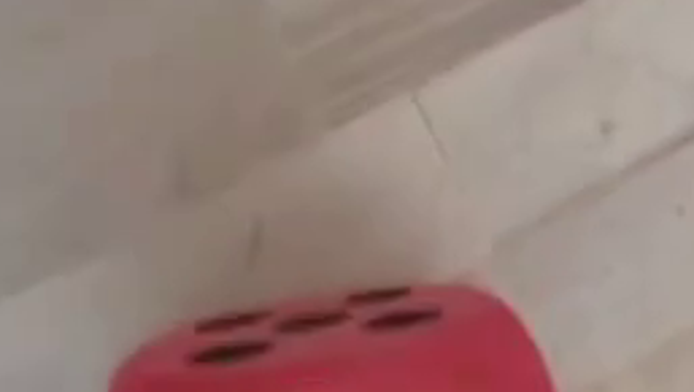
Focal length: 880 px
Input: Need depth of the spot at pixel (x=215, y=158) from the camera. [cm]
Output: ~22.2 centimetres
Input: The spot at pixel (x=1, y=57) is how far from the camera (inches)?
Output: ~8.6 inches
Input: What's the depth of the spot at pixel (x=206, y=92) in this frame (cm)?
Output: ~22.1 centimetres
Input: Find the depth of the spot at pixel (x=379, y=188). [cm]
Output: ~22.6 centimetres
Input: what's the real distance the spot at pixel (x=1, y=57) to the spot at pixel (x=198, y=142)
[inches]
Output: ~1.7 inches
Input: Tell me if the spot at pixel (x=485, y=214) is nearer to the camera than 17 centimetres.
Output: no
